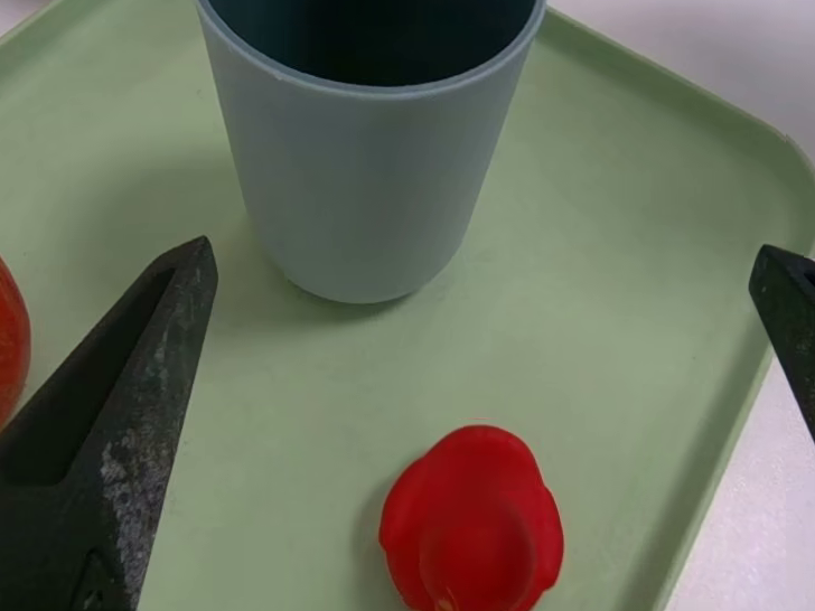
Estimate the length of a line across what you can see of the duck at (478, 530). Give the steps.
True size ≈ 4.4 cm
Endpoints: (389, 573), (551, 495)
Size in the image = sqrt((551 - 389)^2 + (573 - 495)^2) = 180 px
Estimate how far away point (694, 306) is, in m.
0.236
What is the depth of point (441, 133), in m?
0.145
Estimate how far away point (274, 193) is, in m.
0.170
